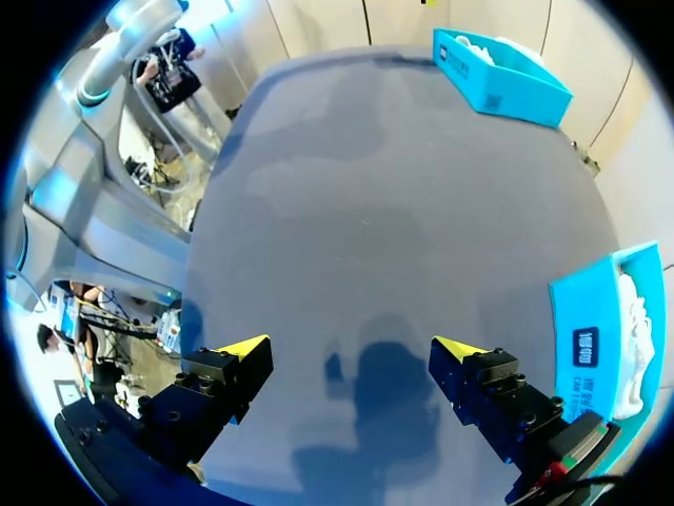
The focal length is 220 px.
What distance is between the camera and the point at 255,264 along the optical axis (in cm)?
32.7

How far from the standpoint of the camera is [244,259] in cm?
33.3

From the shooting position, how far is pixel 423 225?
0.306 m

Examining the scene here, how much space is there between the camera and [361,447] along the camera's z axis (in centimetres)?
22.0

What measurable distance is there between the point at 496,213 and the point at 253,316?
410 mm

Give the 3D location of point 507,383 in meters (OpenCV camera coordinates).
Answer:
(0.061, 0.048, 0.060)

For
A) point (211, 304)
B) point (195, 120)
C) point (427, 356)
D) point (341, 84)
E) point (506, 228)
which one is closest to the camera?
point (427, 356)

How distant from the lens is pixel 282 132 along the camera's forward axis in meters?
0.427

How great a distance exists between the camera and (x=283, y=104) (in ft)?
1.562

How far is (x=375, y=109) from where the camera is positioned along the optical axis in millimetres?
409

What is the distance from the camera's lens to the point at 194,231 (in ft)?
1.236

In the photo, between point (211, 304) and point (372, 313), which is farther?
point (211, 304)

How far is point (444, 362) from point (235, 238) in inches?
14.47

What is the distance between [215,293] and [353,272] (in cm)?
23.8

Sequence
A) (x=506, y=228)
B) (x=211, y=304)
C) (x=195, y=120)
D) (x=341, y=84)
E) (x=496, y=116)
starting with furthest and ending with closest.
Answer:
(x=195, y=120) > (x=341, y=84) > (x=496, y=116) > (x=211, y=304) > (x=506, y=228)

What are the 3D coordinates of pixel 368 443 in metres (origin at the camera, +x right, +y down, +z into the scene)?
(0.022, 0.247, 0.222)

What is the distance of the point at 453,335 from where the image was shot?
0.830ft

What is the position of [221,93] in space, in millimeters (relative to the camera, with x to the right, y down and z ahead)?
(-1366, -1749, 1535)

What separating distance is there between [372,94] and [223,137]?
151.7 cm

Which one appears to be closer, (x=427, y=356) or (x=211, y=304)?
(x=427, y=356)

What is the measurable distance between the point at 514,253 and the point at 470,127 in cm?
28.7

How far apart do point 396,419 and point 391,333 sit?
0.391 ft

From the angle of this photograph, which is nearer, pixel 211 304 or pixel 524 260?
pixel 524 260
